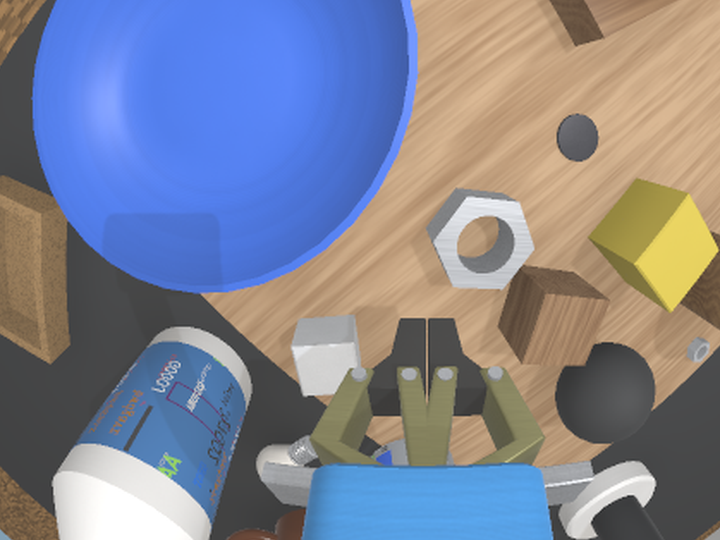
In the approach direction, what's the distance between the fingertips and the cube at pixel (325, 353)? About 0.6 centimeters.
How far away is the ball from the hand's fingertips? About 9.8 centimeters.
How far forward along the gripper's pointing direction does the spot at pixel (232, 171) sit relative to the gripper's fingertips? About 4.3 centimeters.
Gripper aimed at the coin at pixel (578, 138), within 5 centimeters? No.
